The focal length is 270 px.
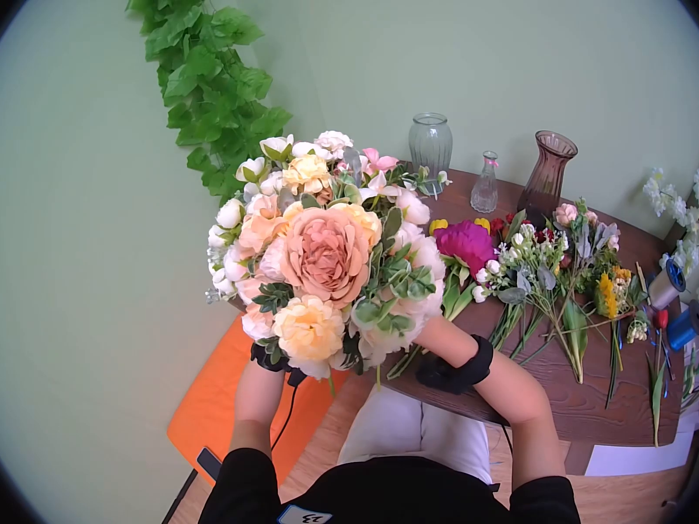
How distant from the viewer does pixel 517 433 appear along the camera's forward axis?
0.791ft

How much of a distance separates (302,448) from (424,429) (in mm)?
696

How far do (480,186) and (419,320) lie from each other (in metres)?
0.461

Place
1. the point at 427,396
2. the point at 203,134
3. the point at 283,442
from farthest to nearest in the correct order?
the point at 283,442
the point at 203,134
the point at 427,396

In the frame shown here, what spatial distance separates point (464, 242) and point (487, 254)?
1.88 inches

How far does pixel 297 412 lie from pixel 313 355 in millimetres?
811

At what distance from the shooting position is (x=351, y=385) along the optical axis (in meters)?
1.083

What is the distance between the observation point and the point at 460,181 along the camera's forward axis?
0.668m

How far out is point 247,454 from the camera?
0.262m

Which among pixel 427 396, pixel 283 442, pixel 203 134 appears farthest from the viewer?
pixel 283 442

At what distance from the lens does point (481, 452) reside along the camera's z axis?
427mm

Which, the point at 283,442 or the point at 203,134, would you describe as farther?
the point at 283,442

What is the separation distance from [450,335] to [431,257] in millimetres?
117

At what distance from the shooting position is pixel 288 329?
15.4 cm

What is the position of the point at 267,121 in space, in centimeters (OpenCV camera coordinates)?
(-22.7, -38.4, 64.1)

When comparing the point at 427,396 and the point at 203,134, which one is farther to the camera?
the point at 203,134

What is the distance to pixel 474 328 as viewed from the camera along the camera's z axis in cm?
41.5

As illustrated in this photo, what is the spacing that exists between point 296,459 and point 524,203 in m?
1.255

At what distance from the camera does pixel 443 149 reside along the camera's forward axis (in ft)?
1.724

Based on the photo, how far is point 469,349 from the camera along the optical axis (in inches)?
9.94

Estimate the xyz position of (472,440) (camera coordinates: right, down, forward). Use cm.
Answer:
(26.4, 39.3, 44.6)

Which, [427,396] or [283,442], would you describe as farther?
[283,442]

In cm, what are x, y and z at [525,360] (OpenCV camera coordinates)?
(29.4, 17.0, 35.9)
